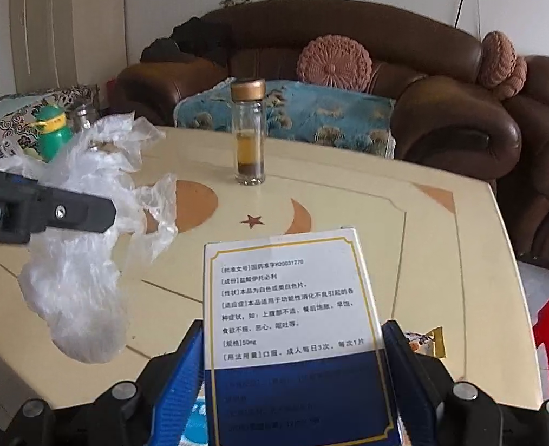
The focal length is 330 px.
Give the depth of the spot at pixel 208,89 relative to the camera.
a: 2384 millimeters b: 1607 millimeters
b
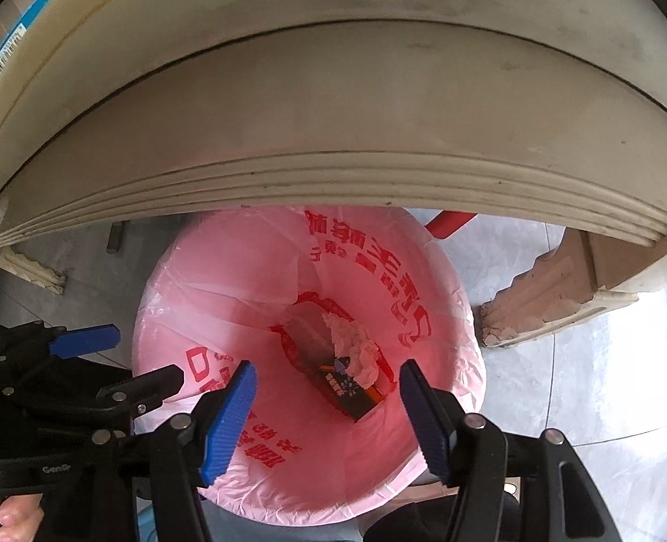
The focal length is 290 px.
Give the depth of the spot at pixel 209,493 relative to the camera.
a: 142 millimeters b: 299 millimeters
a
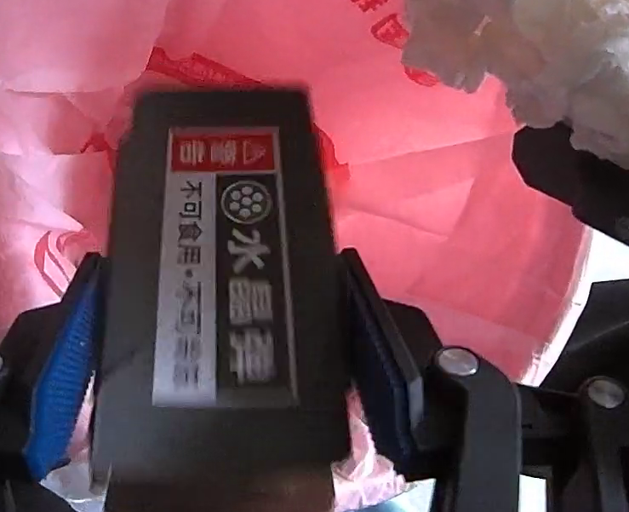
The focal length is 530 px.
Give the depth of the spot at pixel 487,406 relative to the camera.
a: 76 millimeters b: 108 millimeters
a
